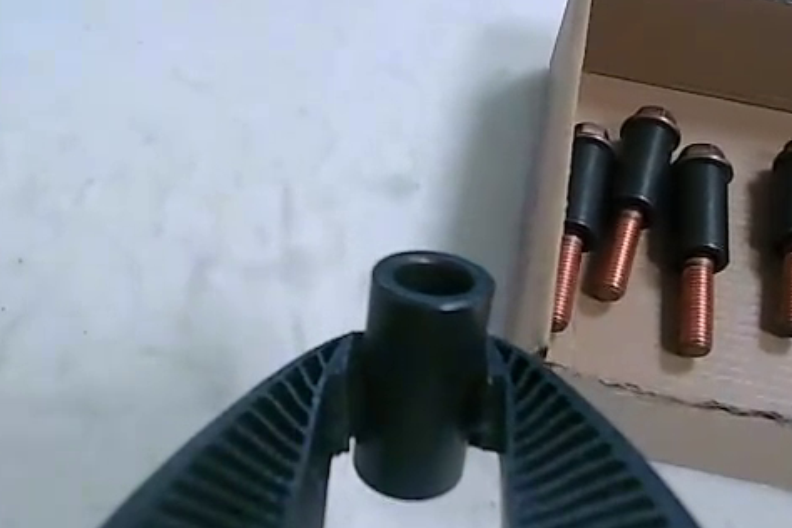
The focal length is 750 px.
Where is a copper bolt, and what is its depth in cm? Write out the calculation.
Position in the image: (614, 269)
Opposite edges: (603, 299), (633, 210)
Size in pixels = √((633 − 603)² + (299 − 210)²) = 94 px
True size ≈ 3.1 cm
Depth = focal length × true size / size in pixels = 750 × 3.1 / 94 = 24.7 cm
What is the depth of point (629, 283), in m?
0.238
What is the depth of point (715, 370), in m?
0.225
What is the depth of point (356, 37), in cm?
29.1
